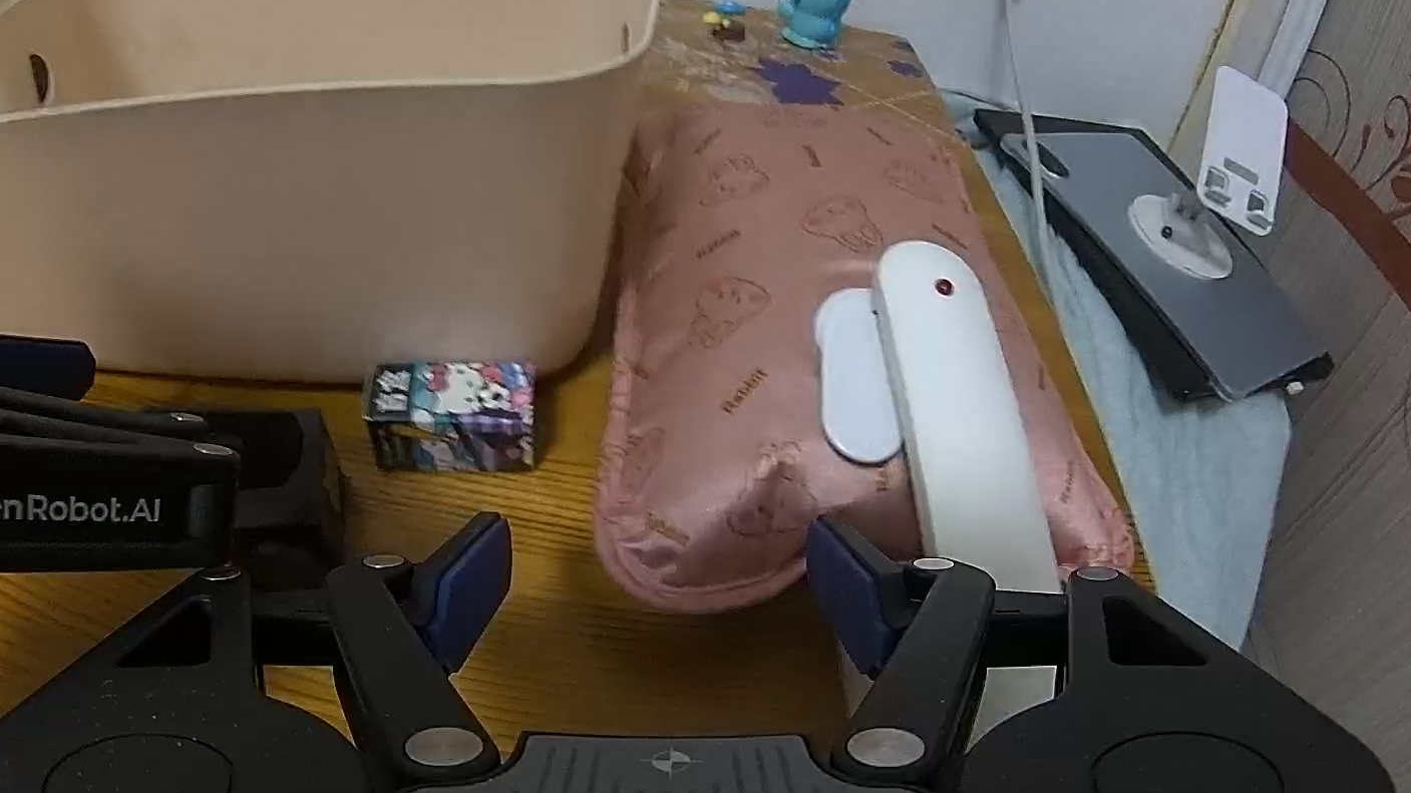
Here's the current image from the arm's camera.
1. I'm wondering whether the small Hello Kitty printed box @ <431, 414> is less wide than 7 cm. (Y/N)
Y.
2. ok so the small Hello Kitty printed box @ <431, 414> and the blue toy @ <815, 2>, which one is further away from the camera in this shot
blue toy
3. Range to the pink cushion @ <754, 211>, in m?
0.232
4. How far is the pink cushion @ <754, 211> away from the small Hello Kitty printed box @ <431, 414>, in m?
0.117
